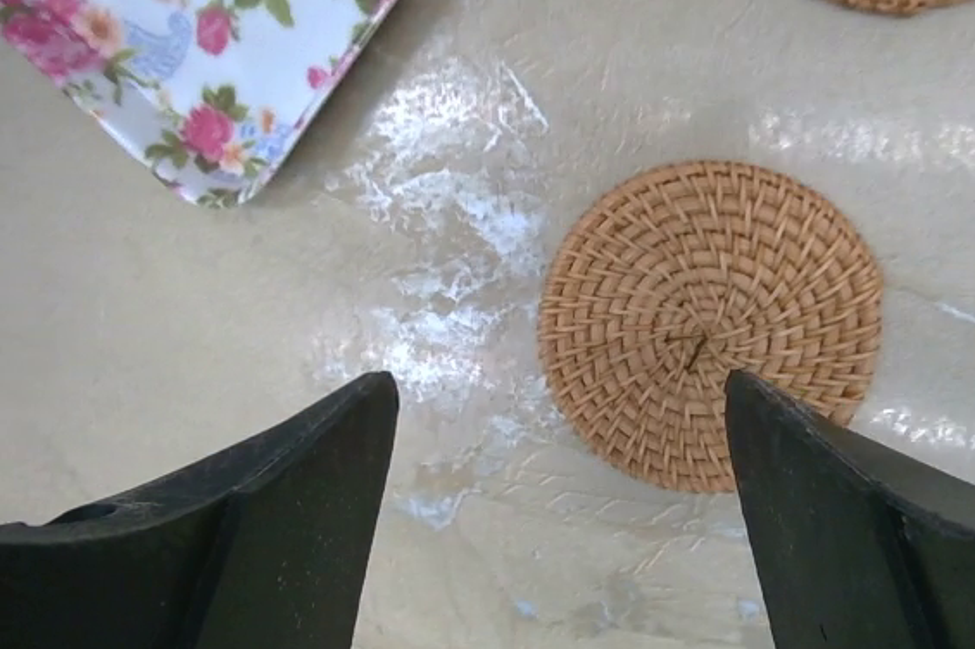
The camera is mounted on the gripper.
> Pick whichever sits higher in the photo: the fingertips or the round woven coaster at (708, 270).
the round woven coaster at (708, 270)
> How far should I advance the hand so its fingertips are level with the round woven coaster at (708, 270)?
1.9in
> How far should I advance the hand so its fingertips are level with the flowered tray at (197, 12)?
4.8in
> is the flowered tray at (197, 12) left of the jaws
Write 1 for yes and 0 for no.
1
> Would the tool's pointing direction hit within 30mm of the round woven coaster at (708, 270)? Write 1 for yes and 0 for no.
0
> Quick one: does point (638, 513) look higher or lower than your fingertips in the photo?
lower
